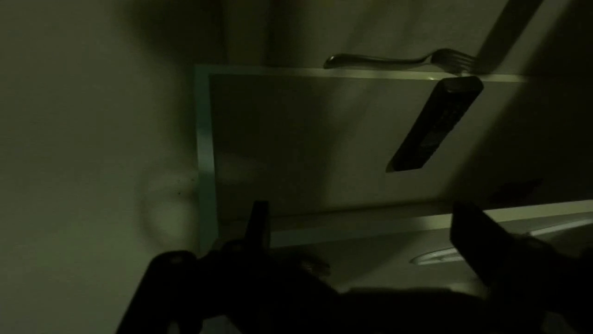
Q1. I need to know: is point [571, 208] over 60 cm from the camera?
A1. no

Q2. How far from the camera would you say point [234, 45] is? In cm, please.
A2. 33.1 cm

Q3. At which pixel can you see a remote, and how far away, in cm?
A3. [435, 125], 47.7 cm

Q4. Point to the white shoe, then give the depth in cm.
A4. no white shoe in view

